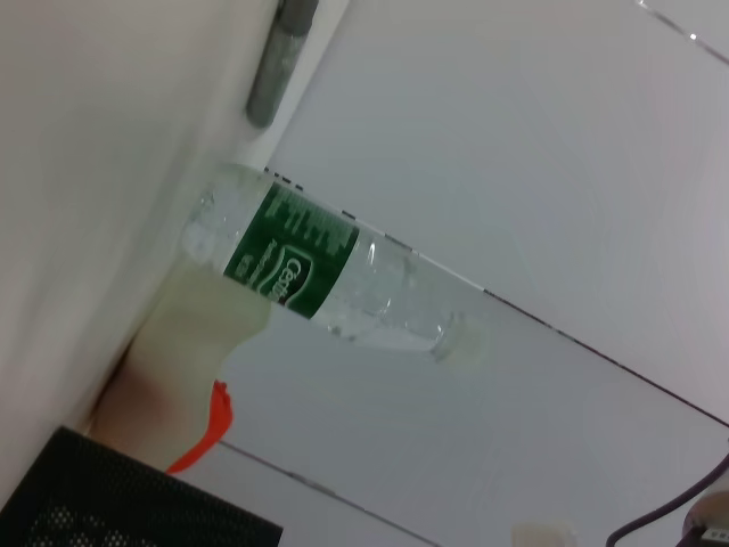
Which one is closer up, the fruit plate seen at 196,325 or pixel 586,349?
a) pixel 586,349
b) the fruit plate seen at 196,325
b
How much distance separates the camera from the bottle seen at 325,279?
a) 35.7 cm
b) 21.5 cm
a
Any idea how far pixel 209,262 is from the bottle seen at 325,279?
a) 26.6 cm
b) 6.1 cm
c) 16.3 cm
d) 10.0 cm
b
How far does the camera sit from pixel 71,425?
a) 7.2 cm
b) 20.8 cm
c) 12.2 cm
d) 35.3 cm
d
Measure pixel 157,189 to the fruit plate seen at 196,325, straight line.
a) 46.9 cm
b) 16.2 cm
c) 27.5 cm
b
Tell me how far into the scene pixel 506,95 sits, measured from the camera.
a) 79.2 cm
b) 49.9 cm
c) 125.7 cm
a
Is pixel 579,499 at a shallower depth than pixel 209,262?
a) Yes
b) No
b
